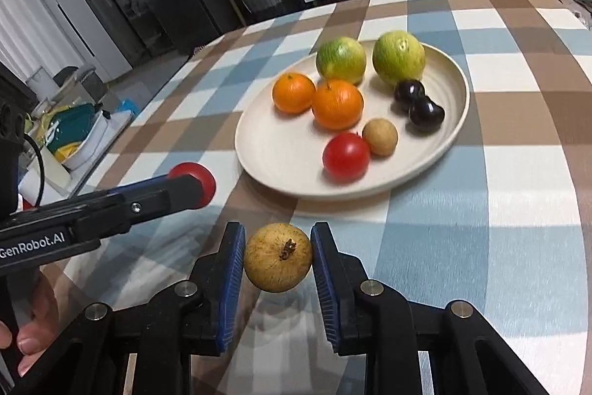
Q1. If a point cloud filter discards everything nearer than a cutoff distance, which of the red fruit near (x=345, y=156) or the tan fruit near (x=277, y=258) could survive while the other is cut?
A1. the red fruit

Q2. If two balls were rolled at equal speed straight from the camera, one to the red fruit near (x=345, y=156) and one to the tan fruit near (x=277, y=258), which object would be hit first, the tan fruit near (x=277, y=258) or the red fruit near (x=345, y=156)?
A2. the tan fruit

